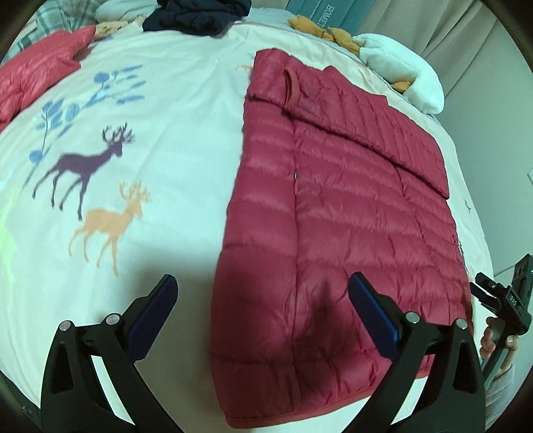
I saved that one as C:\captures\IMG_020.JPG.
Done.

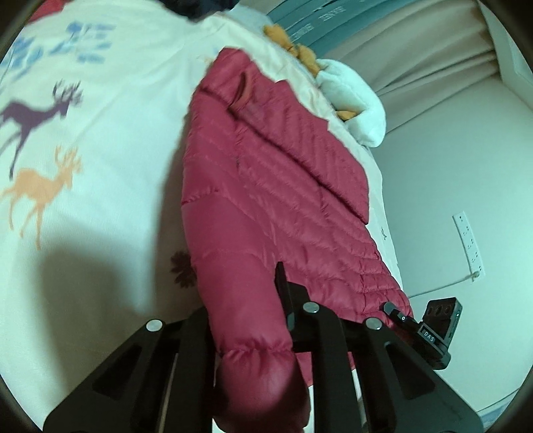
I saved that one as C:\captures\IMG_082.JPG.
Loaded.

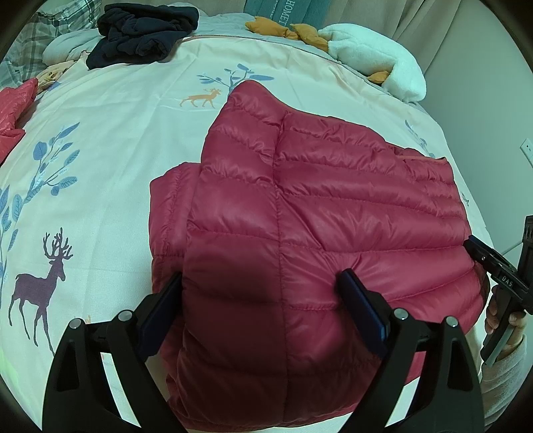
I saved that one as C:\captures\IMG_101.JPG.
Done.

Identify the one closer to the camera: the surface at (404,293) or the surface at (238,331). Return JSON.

{"answer": "surface at (238,331)"}

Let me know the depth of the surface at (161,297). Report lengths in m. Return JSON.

{"answer_m": 0.081}

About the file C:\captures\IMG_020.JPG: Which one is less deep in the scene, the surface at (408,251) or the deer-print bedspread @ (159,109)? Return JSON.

{"answer": "surface at (408,251)"}

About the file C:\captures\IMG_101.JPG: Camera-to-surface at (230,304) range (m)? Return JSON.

{"answer_m": 0.090}

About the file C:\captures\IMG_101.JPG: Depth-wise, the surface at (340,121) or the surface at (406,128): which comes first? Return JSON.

{"answer": "surface at (340,121)"}

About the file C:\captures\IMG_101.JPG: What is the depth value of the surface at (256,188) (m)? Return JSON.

{"answer_m": 0.119}

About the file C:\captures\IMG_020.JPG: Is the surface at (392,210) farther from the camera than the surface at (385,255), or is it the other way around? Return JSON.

{"answer": "surface at (392,210)"}

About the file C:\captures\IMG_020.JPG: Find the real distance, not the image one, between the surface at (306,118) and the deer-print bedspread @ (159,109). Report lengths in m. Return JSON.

{"answer_m": 0.175}

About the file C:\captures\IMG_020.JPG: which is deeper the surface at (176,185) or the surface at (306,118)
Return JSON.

{"answer": "surface at (306,118)"}

